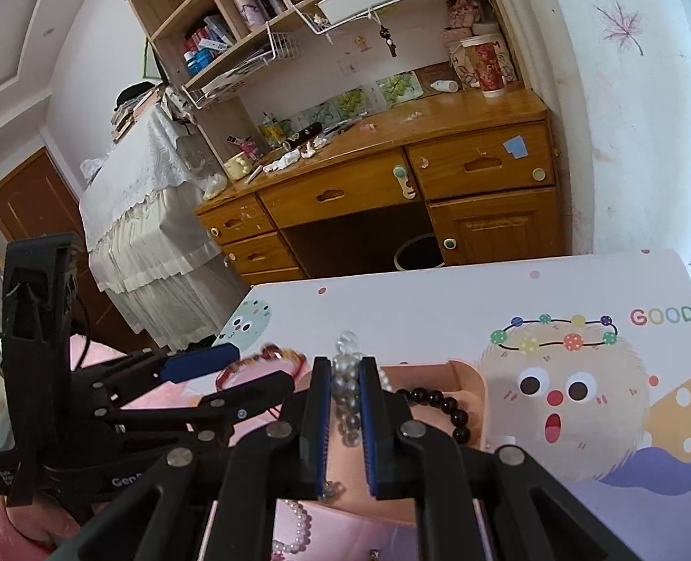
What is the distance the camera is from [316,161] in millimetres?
811

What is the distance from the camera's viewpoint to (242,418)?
0.444ft

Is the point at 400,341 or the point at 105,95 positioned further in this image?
the point at 105,95

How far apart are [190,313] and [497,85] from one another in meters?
1.64

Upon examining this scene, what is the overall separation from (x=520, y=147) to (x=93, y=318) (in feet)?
11.68

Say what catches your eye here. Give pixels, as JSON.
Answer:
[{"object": "pearl necklace", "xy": [346, 383]}]

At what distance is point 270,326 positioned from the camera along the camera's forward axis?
0.46 m

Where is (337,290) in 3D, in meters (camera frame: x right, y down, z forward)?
(-0.012, 0.014, 0.460)

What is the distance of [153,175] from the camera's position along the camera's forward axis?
1.11 m

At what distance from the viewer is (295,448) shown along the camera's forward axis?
0.07m

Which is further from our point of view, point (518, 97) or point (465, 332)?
point (518, 97)

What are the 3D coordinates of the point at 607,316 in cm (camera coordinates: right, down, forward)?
(25.4, 3.4, 23.5)

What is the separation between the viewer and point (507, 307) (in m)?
0.31

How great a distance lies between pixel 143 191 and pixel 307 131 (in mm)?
770

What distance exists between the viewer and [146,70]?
90.4 centimetres

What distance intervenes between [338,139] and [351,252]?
1.775 feet

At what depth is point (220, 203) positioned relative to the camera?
1020mm

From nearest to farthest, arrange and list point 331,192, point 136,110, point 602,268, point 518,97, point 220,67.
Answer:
1. point 602,268
2. point 518,97
3. point 331,192
4. point 220,67
5. point 136,110
